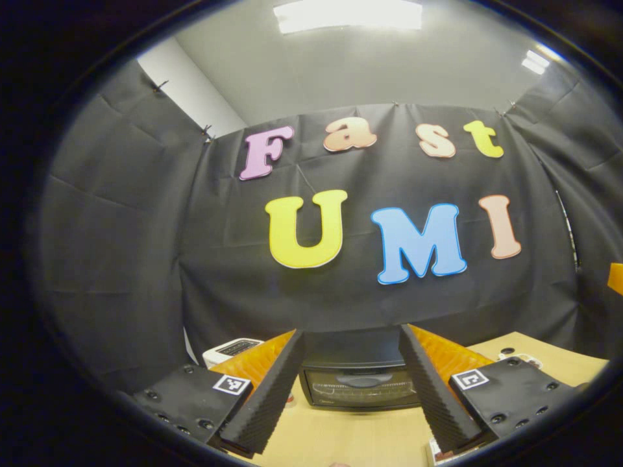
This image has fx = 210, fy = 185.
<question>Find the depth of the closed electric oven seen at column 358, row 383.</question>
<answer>Maybe 32.7 cm.</answer>
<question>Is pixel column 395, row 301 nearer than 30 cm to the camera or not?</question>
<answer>No.</answer>
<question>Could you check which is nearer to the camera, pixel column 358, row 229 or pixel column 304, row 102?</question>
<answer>Pixel column 358, row 229 is closer.</answer>
